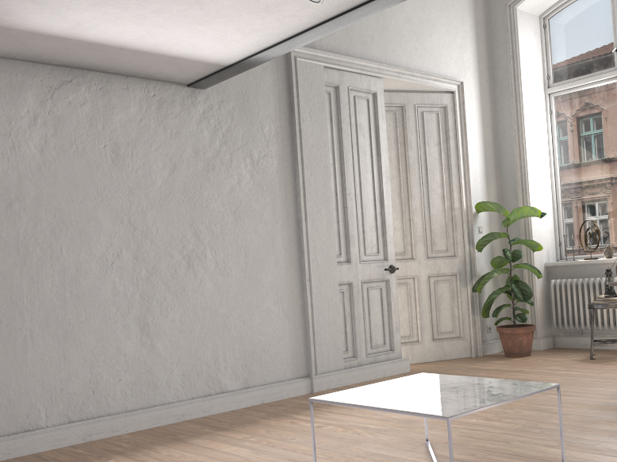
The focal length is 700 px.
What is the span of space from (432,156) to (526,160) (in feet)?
3.60

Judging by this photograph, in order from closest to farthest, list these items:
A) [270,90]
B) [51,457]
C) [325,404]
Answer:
[51,457], [325,404], [270,90]

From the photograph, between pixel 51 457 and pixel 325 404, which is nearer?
pixel 51 457

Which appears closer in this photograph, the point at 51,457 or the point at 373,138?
the point at 51,457

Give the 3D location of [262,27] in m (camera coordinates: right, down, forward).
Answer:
(-0.27, -1.20, 4.20)

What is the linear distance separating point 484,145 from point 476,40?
116cm

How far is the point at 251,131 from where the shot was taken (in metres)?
5.68

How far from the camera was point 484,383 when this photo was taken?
3.45 metres

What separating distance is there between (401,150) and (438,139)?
45 centimetres

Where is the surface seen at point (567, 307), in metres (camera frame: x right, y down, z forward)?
(2.77, 0.81, 7.43)

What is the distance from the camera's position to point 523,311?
7352mm

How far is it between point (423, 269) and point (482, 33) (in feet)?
9.16

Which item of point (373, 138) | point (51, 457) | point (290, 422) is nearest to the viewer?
point (51, 457)

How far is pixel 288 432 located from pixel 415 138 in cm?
387

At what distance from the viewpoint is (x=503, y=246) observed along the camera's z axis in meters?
7.85

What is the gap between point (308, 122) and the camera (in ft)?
20.0

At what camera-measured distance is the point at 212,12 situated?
3.93 meters

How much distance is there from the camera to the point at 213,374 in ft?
17.2

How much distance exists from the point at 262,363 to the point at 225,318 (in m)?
0.50

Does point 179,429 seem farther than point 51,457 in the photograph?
Yes

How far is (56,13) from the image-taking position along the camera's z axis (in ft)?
12.5

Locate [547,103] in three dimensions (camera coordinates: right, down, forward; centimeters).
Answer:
(270, -144, 796)

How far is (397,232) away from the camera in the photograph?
7.20m
